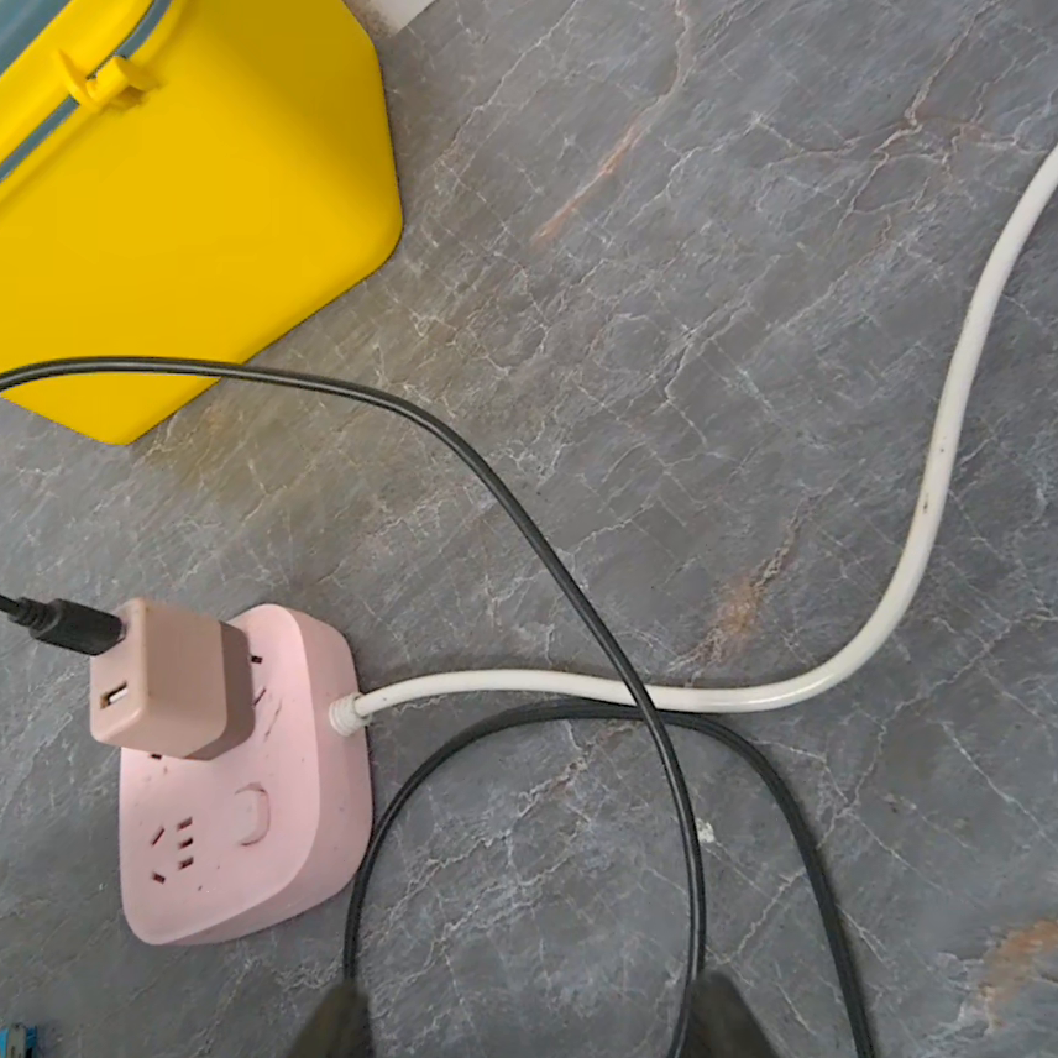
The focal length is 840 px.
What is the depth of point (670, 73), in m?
0.317
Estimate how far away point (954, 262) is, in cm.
23.7
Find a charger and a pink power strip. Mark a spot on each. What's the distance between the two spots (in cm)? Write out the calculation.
Charger: pixel (166, 679), depth: about 26.2 cm
Pink power strip: pixel (251, 833), depth: about 26.8 cm
Difference across the image: about 5.3 cm
Depth difference = 26.8 - 26.2 = 0.6 cm
Distance = sqrt(difference across the image^2 + depth difference^2) = sqrt(5.3^2 + 0.6^2) = 5.3 cm
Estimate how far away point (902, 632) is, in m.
0.214
